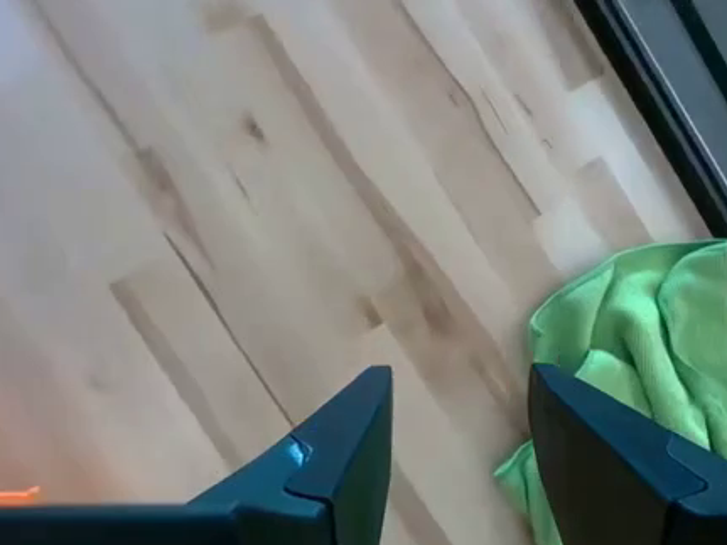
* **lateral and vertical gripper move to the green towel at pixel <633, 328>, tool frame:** right: 14.3 centimeters; down: 10.4 centimeters
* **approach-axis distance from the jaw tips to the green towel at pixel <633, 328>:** 27.3 centimeters
